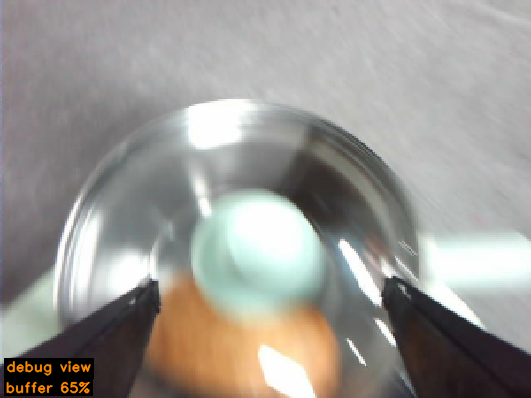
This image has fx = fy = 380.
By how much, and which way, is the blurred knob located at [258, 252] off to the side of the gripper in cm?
0.6 cm to the left
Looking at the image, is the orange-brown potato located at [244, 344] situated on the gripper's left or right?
left
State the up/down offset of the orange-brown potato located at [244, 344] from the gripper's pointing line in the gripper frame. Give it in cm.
4.4 cm down
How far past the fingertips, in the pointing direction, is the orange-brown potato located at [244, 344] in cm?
around 2.5 cm
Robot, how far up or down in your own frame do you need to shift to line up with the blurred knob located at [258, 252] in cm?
0.5 cm up
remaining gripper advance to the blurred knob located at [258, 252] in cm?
around 1.6 cm
